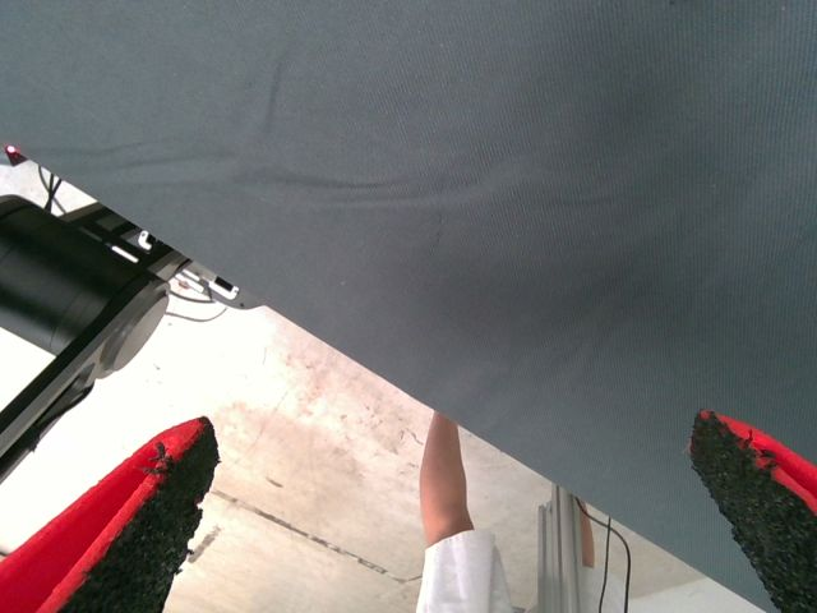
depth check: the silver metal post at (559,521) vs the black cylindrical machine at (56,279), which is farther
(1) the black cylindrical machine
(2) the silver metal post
2

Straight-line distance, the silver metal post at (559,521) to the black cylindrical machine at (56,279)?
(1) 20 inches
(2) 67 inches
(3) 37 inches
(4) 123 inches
3

